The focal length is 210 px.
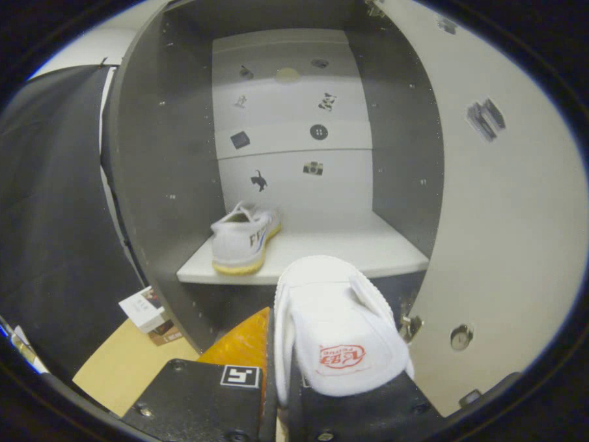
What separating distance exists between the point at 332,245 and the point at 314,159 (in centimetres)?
23.0

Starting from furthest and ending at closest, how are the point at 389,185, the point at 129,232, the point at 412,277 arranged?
the point at 389,185, the point at 412,277, the point at 129,232

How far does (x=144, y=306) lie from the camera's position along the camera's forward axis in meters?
0.401

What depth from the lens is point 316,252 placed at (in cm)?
28.3

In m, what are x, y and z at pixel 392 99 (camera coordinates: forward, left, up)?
(0.261, -0.169, 0.230)

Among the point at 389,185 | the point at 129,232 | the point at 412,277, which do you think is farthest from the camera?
the point at 389,185

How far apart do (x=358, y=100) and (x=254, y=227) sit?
1.326ft

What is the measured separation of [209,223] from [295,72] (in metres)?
0.437

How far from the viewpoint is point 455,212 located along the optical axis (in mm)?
175

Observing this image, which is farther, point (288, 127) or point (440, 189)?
point (288, 127)

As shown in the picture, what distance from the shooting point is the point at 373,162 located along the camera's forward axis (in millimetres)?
425

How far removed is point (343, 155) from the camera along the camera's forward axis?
16.77 inches

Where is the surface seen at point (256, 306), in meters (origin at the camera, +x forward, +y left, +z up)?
(0.424, 0.082, -0.217)

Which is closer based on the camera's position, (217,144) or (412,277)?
(412,277)

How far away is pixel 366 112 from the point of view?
0.392 meters

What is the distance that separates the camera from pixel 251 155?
0.429 m

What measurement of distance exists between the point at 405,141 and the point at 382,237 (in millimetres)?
177

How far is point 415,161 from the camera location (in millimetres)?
249

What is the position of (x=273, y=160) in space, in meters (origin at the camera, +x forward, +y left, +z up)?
(0.432, 0.043, 0.149)

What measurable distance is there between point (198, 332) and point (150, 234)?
217 millimetres

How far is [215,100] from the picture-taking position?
0.387m

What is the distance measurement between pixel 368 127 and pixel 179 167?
0.392m

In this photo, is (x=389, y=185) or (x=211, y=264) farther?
(x=389, y=185)
